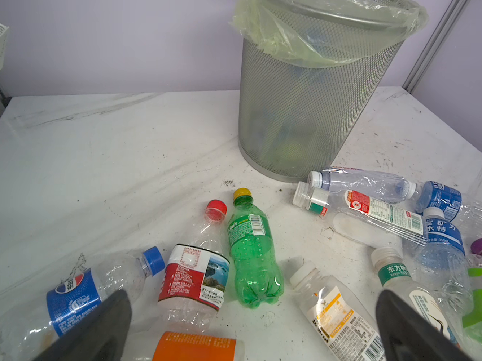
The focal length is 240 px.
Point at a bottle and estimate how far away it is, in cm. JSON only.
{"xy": [258, 272], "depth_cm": 29.7}
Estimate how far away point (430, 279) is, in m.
0.334
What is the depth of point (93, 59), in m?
0.551
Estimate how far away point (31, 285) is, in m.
0.303
